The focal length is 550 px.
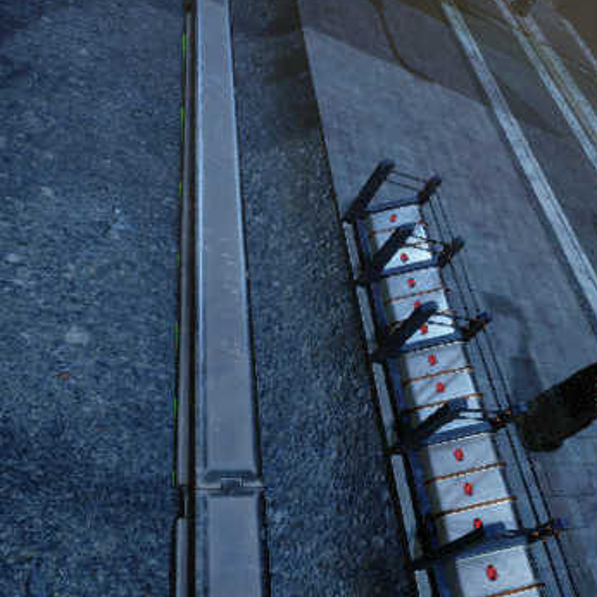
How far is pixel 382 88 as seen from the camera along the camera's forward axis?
1146 centimetres

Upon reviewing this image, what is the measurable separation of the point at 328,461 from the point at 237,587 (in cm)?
182

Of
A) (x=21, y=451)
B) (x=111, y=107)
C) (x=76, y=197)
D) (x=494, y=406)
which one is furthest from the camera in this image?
(x=111, y=107)

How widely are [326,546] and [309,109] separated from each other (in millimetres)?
7375

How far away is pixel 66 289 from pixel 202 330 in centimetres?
180

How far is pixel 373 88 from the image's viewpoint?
1128cm

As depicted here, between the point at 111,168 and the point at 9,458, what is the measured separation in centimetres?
441

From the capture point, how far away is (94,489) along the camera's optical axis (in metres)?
5.98

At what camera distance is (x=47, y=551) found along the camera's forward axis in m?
5.54

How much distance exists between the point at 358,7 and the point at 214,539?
12.6m

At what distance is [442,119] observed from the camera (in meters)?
11.9

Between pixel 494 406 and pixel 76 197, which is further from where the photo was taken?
pixel 76 197

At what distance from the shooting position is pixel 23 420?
6.13 meters

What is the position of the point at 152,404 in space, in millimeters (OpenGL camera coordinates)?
(-1610, -1218, -6727)

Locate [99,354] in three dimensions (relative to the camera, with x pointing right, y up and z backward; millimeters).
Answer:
(-2227, -644, -6848)

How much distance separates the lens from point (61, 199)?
7.95m

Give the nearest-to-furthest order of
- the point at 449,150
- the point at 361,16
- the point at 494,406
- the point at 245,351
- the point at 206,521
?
the point at 206,521, the point at 245,351, the point at 494,406, the point at 449,150, the point at 361,16

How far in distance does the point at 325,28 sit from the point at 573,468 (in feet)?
32.9

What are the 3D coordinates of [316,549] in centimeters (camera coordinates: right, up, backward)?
(24, -274, -611)

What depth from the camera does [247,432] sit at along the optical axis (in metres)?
6.14

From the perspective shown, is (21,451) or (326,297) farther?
(326,297)

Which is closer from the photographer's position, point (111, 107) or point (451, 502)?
point (451, 502)

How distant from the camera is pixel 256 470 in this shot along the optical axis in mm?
5920
